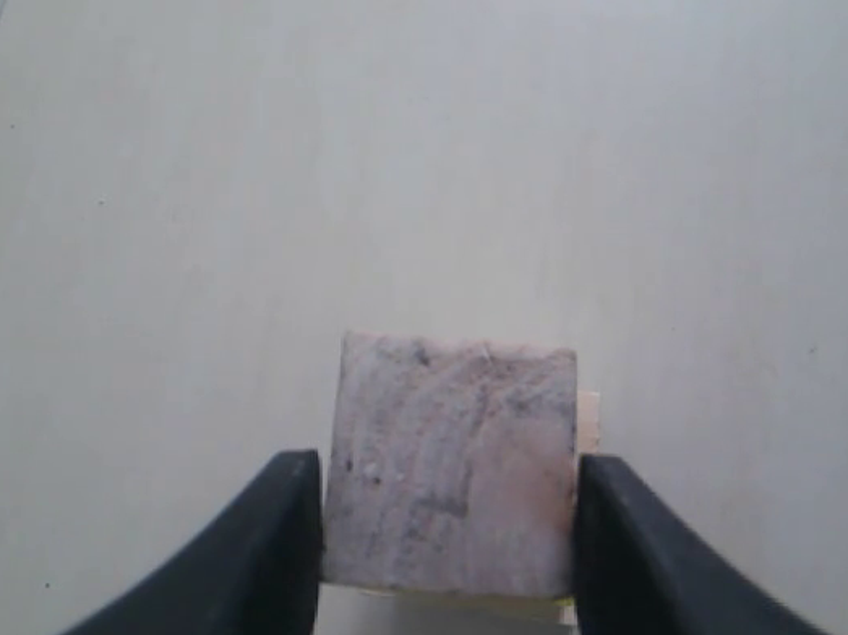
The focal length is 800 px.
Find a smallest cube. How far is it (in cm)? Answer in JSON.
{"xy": [453, 475], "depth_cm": 10.6}
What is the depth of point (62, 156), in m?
0.43
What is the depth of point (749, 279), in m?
0.37
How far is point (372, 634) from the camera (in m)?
0.07
